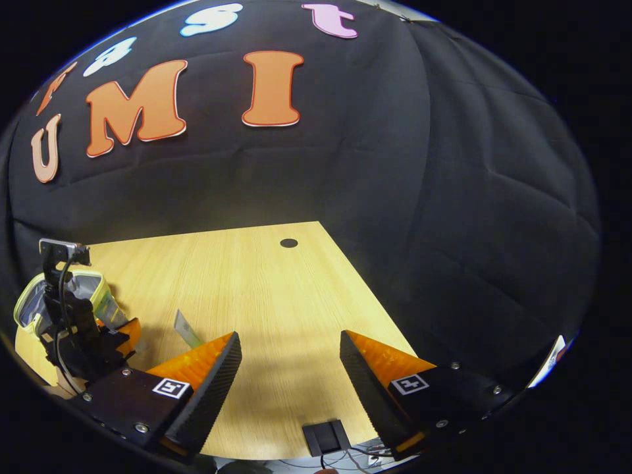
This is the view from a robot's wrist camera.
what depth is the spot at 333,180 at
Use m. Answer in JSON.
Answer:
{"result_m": 0.70}
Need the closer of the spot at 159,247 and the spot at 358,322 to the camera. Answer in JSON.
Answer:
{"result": "spot at 358,322"}
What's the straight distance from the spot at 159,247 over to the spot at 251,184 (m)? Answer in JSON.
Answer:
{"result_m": 0.38}
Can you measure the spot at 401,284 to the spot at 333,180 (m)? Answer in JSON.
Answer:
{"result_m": 0.51}
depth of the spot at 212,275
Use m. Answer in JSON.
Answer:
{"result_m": 0.47}
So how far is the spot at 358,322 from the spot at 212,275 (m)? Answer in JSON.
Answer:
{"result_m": 0.36}
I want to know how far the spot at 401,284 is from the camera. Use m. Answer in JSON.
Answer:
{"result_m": 0.76}
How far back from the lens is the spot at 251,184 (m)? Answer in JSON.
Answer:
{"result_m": 0.61}
